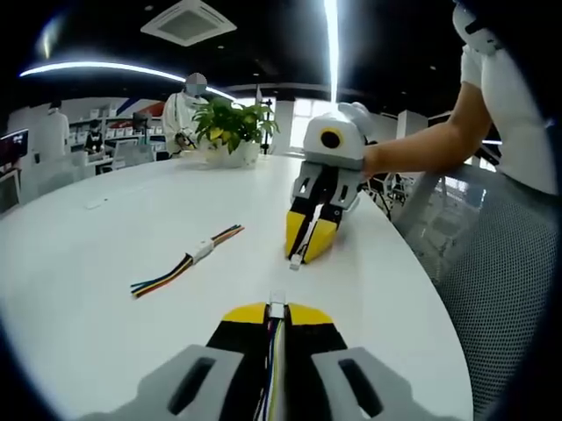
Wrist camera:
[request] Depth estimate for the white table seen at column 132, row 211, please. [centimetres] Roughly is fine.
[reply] 25 centimetres.
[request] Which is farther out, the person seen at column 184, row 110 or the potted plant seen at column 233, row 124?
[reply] The person.
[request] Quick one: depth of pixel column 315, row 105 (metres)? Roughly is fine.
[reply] 4.71 metres.
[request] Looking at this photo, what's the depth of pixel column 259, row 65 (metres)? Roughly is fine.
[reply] 3.03 metres.
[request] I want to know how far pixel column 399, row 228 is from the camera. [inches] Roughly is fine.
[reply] 12 inches.
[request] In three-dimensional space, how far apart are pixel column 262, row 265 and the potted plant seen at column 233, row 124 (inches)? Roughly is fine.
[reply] 26 inches.
